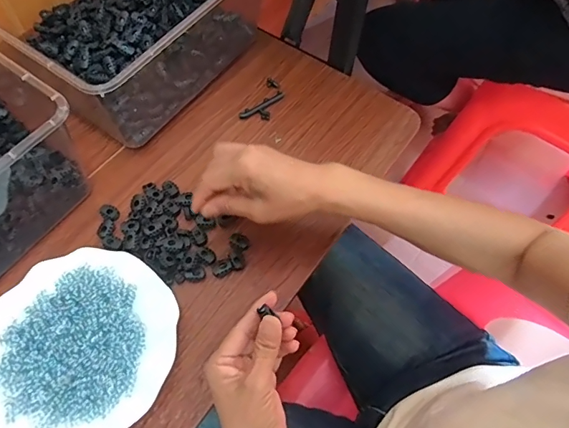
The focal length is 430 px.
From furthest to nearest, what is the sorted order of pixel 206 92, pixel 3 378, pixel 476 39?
pixel 476 39 > pixel 206 92 > pixel 3 378

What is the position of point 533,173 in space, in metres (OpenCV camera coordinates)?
(0.595, -0.101, 1.058)

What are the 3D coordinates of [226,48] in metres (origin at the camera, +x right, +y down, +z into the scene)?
(-0.080, -0.227, 0.569)

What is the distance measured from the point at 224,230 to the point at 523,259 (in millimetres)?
298

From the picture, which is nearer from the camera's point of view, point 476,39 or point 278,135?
point 278,135

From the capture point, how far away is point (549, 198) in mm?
1088

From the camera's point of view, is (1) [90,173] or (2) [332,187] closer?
(2) [332,187]

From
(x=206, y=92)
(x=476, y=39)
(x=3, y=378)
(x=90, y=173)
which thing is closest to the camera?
(x=3, y=378)

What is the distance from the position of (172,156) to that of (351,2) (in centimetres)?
29.0

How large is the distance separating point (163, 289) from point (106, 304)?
5.6cm

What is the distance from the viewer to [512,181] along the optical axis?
1.10 m

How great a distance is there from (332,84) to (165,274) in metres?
0.34

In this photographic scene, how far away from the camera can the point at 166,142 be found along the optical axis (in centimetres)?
54.1

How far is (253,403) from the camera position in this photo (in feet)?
1.12

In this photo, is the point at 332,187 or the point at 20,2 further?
the point at 20,2

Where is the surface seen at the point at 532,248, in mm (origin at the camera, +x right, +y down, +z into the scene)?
(222, 30, 399)

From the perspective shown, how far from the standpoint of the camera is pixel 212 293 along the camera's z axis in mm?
454

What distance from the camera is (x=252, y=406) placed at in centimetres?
34.2

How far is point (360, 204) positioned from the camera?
16.00 inches

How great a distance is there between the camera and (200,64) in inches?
21.77

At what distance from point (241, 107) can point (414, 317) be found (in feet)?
1.17

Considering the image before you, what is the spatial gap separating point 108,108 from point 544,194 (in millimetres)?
1032

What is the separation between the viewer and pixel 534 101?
27.34 inches
